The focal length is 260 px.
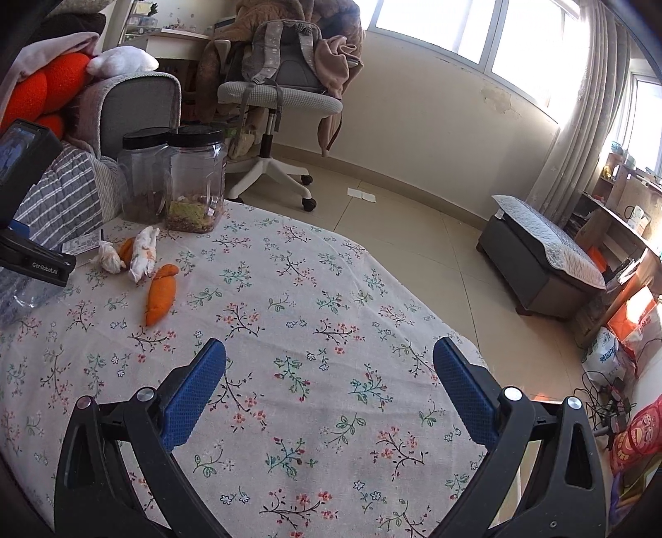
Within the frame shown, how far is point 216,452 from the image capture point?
0.155 m

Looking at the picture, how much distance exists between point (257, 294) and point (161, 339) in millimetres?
132

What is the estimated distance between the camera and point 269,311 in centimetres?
29.1

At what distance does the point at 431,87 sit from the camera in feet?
3.977

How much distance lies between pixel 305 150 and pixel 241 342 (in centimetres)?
167.8

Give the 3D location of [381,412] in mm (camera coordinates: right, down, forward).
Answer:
(49, 138, 217)

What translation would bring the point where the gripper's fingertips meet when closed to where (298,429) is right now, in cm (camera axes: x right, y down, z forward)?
(-3.0, 10.3, 6.3)

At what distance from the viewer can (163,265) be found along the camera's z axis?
29.6 cm

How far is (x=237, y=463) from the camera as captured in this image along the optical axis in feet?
0.504

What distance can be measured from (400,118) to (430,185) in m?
0.502

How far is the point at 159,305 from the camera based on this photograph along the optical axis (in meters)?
0.234

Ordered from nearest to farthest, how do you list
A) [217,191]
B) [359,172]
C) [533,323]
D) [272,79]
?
[217,191], [272,79], [533,323], [359,172]

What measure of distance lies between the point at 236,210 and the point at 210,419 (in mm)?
374

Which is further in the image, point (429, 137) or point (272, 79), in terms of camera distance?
point (429, 137)

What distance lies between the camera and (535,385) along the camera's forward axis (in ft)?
1.978

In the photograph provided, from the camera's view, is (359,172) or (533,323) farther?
(359,172)

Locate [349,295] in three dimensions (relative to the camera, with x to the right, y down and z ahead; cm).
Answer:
(2.5, 3.4, 35.1)

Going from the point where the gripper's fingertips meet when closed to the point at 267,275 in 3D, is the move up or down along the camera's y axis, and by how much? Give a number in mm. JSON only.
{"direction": "up", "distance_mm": 31}

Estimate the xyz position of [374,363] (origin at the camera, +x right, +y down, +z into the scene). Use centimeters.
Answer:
(4.8, 10.3, 26.7)

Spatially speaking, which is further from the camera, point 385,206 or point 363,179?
point 363,179

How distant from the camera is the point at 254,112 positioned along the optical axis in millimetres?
1200

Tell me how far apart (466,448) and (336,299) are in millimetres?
246

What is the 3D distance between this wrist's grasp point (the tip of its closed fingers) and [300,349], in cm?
14.4

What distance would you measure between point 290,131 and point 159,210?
5.015 feet

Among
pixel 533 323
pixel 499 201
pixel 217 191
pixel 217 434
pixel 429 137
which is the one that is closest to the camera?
pixel 217 434

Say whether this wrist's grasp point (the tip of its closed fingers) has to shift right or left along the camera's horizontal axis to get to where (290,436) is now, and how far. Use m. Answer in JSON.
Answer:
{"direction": "left", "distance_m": 0.036}

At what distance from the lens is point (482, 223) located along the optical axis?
1601 millimetres
